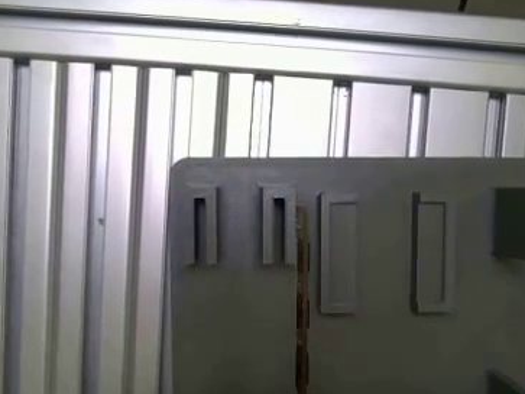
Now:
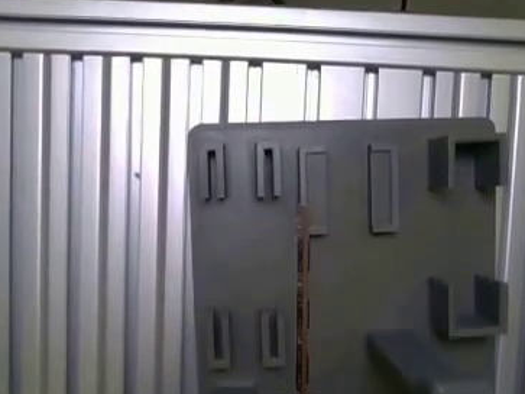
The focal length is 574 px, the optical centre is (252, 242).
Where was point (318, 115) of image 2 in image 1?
[347, 145]
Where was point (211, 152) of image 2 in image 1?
[200, 200]
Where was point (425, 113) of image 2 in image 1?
[491, 147]
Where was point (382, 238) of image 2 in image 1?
[429, 318]
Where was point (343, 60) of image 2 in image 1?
[383, 76]
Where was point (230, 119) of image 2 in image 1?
[228, 149]
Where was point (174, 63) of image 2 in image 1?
[154, 72]
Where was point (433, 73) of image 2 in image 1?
[502, 95]
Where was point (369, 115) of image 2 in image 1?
[416, 148]
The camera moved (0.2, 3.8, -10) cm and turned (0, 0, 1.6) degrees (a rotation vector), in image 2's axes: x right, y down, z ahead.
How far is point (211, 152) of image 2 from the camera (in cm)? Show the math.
Same point in image 1: (200, 200)
Lens distortion: small
With the camera's turn undone = (200, 200) rotated by (0, 0, -1.6) degrees = (199, 201)
Shift in y = 201 - 152 = 49 px
Pixels from centre = 201 - 242 = -41 px
Depth = (focal length * move down - pixels from centre * move ahead) / shift = (574 * 3.8 - (-41) * (-10)) / 49 = (2181.2 - 410) / 49 = 1771.2 / 49 = 36.1 cm
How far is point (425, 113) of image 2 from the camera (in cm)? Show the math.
Same point in image 1: (491, 147)
Lens distortion: small
With the camera's turn undone = (491, 147) rotated by (0, 0, -1.6) degrees = (488, 140)
Shift in x = 488 - 425 = 63 px
Pixels from centre = 488 - 252 = 236 px
Depth = (focal length * move right - pixels from centre * move ahead) / shift = (574 * 0.2 - 236 * (-10)) / 63 = (114.8 - (-2360)) / 63 = 2474.8 / 63 = 39.3 cm
